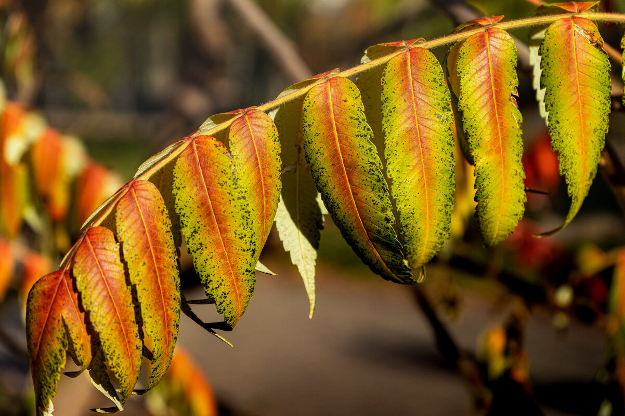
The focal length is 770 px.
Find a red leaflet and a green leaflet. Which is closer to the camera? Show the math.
Red leaflet: at (151, 268), depth ≈ 25.3 cm
Green leaflet: at (298, 197), depth ≈ 28.1 cm
Compare the depths: 25.3 < 28.1
Closer to the camera: red leaflet
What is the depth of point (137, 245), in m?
0.253
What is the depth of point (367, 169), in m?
0.252
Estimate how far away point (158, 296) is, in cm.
25.4
